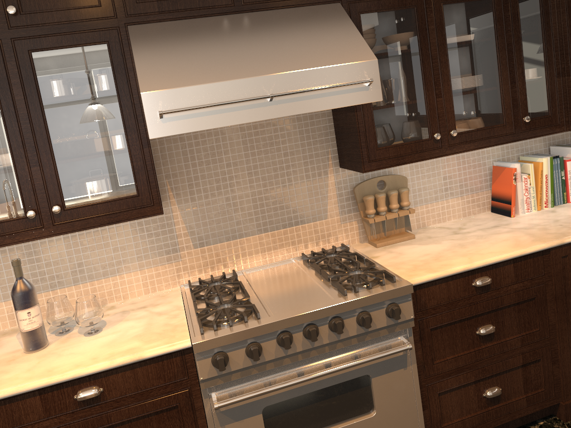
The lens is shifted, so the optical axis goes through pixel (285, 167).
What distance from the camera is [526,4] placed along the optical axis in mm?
2491

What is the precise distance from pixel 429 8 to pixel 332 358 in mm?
1647

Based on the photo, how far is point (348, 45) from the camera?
6.61 feet

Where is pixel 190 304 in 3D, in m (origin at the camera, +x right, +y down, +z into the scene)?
(-0.42, 0.61, 2.19)

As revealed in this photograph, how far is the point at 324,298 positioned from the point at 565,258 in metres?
1.19

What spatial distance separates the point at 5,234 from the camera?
194cm

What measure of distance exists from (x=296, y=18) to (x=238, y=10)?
9.8 inches

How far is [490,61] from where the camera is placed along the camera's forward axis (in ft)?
8.09

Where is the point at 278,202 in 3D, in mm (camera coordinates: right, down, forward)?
(-36, 181, 2540)

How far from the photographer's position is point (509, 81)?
8.20ft

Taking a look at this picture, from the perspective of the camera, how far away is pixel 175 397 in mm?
1869

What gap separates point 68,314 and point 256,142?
114 cm

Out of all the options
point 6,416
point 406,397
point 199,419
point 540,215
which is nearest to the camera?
point 6,416

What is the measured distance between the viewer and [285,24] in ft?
6.82

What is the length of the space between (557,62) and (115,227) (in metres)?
2.39

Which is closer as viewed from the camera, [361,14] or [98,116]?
[98,116]

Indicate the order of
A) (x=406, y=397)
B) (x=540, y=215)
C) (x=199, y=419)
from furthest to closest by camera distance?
(x=540, y=215) > (x=406, y=397) > (x=199, y=419)

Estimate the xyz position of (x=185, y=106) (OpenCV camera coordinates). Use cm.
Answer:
(-36, -22, 179)

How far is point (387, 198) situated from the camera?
2636 millimetres

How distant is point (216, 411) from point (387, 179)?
1.40 metres

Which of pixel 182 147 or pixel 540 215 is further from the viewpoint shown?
pixel 540 215

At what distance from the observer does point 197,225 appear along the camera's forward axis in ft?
8.00

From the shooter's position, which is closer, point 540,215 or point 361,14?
point 361,14
